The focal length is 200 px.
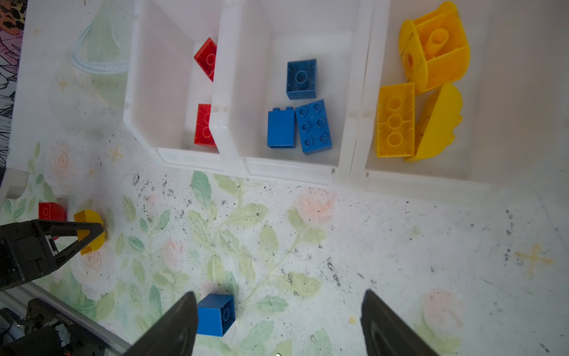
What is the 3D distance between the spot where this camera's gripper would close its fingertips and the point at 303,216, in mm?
148

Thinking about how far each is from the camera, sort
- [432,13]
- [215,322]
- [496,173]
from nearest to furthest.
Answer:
[496,173]
[432,13]
[215,322]

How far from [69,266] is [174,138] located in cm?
31.8

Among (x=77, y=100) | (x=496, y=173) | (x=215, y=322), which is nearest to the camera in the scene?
(x=496, y=173)

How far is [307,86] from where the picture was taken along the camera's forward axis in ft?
0.722

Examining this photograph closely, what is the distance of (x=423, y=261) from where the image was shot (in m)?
0.204

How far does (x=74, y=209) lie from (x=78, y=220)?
0.050m

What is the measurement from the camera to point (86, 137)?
13.64 inches

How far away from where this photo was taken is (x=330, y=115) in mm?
228

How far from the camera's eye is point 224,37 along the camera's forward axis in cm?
18.1

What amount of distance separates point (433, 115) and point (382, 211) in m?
0.096

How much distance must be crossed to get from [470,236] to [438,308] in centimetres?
7.4

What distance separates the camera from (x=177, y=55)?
26.0 centimetres

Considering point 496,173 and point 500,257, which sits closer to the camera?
point 496,173

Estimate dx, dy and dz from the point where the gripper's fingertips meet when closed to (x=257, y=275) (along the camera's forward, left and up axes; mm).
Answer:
(161, 29, -57)

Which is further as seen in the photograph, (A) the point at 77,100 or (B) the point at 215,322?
(A) the point at 77,100

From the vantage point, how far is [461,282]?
0.640 ft

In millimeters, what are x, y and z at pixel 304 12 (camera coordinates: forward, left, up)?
(207, -26, 168)

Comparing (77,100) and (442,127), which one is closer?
(442,127)

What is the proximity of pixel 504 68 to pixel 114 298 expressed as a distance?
21.76 inches

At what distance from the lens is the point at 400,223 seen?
21.0cm

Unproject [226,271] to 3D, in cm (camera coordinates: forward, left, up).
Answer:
(26.9, 7.2, -10.7)

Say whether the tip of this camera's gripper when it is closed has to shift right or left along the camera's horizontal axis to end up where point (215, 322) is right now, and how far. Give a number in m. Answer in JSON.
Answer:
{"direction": "left", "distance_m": 0.076}

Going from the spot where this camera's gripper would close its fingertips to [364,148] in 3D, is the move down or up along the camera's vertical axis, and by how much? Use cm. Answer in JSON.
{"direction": "up", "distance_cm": 7.7}

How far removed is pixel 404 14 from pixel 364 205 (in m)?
0.178

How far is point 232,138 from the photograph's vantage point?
0.617 ft

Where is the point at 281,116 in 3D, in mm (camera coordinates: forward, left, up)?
(227, -3, 74)
